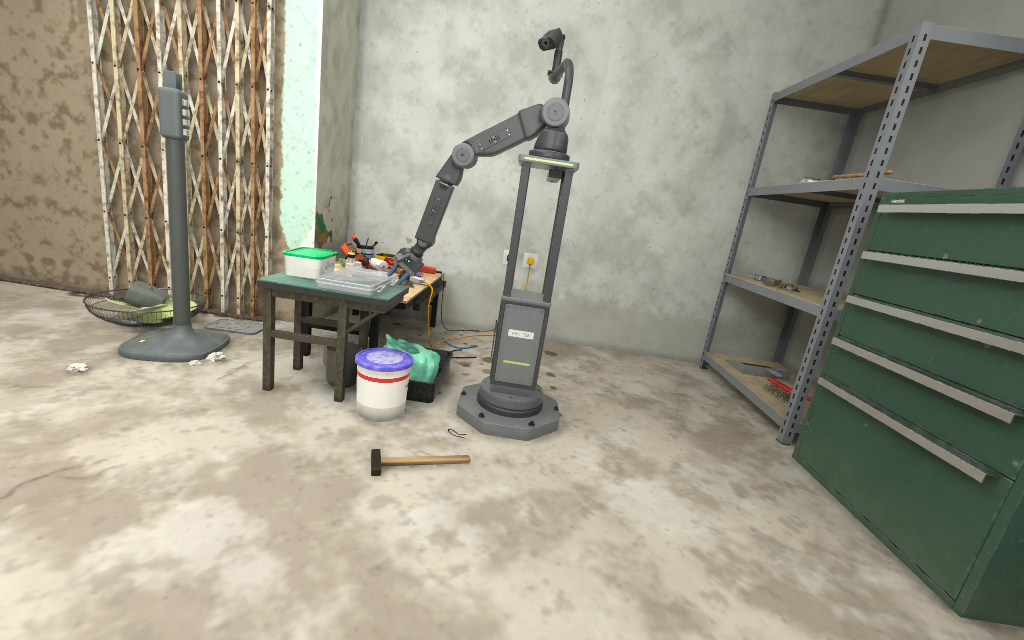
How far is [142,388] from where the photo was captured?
144.7 centimetres

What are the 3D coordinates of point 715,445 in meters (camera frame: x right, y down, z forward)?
(0.768, 0.474, 1.667)

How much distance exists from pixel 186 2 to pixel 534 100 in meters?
1.630

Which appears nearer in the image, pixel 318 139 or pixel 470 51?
pixel 318 139

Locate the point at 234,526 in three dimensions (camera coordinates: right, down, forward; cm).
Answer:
(-60.0, 44.7, 95.5)

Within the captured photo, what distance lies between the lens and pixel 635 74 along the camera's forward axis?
91.11 inches

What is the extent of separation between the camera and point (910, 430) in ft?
3.839

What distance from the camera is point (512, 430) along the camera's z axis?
1.479 metres

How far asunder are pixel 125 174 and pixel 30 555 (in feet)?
6.438

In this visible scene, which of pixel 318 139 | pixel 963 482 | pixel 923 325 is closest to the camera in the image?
pixel 963 482

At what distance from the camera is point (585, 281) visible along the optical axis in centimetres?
259.2

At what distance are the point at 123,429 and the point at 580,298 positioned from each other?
2080 mm

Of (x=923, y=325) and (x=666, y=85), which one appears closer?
(x=923, y=325)

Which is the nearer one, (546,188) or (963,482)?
(963,482)

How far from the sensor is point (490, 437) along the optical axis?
1477 mm

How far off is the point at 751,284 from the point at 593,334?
88.5 cm

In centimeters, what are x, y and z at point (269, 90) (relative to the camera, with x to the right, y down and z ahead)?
(-109.2, -103.3, 198.9)

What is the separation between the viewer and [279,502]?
41.10 inches

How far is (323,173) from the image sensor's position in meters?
2.176

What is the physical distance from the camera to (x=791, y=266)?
8.266 ft

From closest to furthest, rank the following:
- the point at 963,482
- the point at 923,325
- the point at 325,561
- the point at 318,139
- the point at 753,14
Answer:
the point at 325,561 < the point at 963,482 < the point at 923,325 < the point at 318,139 < the point at 753,14

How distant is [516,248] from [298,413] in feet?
2.926

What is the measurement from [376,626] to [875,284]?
65.42 inches
